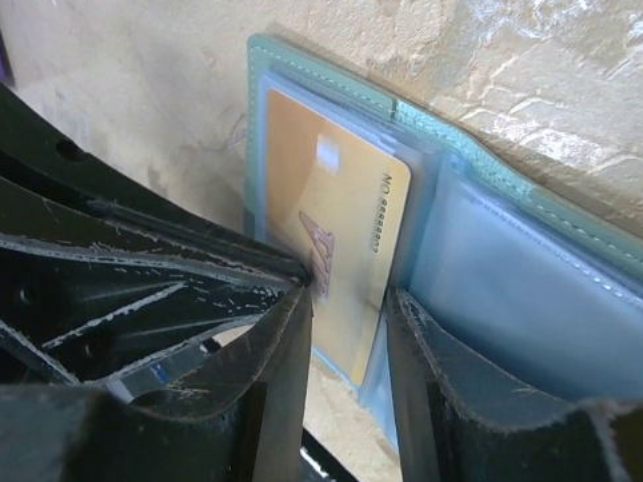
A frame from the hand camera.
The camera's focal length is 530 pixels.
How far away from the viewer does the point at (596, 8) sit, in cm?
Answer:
9.0 cm
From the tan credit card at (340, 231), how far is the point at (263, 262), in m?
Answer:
0.028 m
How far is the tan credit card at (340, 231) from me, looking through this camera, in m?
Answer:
0.152 m
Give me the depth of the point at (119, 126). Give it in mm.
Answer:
285 mm
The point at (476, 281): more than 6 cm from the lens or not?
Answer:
yes
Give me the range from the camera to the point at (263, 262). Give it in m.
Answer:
0.165 m
